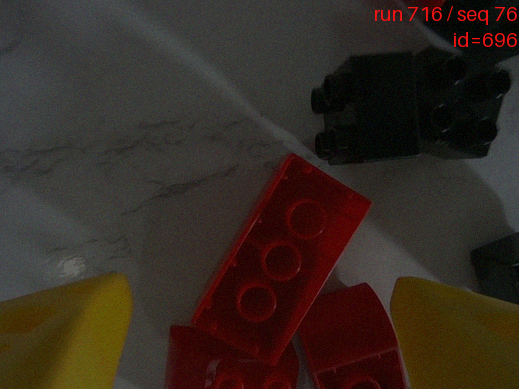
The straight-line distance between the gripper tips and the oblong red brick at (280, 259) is 0.015 metres.
